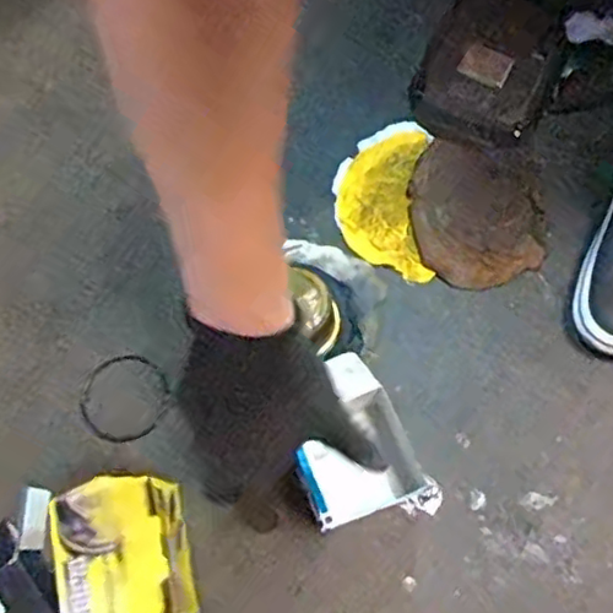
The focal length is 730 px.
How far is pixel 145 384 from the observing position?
2.427 ft

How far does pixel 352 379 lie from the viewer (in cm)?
61.5

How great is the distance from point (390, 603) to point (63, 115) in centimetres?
61.4

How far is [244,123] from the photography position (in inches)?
12.93

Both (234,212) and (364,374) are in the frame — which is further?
(364,374)

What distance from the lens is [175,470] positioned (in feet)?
2.270

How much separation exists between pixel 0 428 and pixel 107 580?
25.3 cm

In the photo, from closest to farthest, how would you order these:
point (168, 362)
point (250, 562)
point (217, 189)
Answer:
point (217, 189) < point (250, 562) < point (168, 362)

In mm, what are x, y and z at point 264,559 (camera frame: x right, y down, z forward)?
(-40, 240, 682)

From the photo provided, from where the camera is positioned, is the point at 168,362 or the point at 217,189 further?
the point at 168,362

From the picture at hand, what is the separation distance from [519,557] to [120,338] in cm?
44.7

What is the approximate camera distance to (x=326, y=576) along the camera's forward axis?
664 millimetres

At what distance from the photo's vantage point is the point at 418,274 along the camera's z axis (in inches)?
29.79

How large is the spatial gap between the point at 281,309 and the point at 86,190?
1.537ft

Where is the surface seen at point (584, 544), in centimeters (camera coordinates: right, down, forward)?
(25.8, 22.2, 65.9)

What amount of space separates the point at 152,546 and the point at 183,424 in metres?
0.151

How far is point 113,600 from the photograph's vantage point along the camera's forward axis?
554 millimetres

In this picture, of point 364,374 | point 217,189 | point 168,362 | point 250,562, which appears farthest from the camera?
point 168,362

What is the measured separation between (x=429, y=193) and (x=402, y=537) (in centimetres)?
33.8

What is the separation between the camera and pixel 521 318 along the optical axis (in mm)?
736

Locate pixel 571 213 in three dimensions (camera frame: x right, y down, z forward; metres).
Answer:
(0.270, -0.094, 0.734)

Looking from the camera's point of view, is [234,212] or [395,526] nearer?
[234,212]

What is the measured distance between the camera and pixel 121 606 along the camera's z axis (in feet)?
1.815
